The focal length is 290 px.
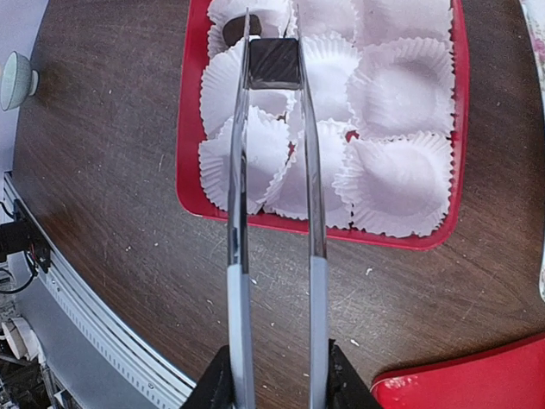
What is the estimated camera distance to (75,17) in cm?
33.1

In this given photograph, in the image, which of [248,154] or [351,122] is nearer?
[351,122]

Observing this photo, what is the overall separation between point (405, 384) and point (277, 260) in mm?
166

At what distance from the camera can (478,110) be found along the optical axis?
165 mm

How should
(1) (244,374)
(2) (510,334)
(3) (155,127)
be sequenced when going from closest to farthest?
(1) (244,374)
(2) (510,334)
(3) (155,127)

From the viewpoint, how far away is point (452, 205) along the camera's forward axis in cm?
14.5

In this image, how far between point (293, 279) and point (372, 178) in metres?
0.107

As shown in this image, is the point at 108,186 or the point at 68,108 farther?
the point at 68,108

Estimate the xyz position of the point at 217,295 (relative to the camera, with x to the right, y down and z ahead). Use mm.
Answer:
(-54, 89, 276)

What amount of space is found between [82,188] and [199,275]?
225 mm

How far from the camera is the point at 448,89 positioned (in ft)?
0.491

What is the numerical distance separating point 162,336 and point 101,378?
27.7cm

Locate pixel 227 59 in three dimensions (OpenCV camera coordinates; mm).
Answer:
(-35, -112, 206)

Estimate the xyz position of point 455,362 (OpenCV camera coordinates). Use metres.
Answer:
(0.151, 0.131, 0.184)

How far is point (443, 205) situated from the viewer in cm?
16.3

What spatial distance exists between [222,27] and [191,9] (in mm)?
36

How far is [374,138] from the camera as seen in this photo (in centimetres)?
18.2

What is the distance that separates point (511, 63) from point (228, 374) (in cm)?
25.3

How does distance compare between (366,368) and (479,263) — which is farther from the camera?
(366,368)

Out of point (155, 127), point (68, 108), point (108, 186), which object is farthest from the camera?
point (68, 108)

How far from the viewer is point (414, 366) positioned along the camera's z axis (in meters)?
0.208

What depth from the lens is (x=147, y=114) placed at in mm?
282

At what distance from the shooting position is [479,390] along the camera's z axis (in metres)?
0.182
